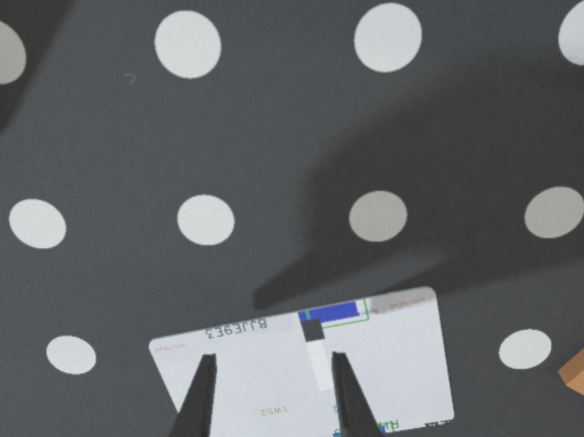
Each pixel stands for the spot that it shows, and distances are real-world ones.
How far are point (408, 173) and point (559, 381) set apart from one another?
0.288 feet

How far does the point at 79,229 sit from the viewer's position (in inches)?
5.97

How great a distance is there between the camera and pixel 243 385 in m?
0.18

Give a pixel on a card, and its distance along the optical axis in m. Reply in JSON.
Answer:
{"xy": [296, 376], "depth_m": 0.175}

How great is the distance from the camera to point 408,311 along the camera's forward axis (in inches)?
6.45

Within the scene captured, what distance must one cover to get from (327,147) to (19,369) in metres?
0.12

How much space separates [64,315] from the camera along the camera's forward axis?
165 mm

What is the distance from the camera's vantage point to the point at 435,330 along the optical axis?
0.548 feet

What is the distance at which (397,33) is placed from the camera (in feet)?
0.42

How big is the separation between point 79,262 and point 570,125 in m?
0.13

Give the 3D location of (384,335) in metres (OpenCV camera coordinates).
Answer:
(0.027, 0.034, 0.168)

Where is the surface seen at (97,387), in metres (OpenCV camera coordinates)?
(-0.062, 0.054, 0.178)

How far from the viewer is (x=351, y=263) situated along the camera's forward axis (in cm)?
15.7

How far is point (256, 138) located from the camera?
14.0 centimetres

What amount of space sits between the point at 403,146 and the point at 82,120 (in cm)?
8.0
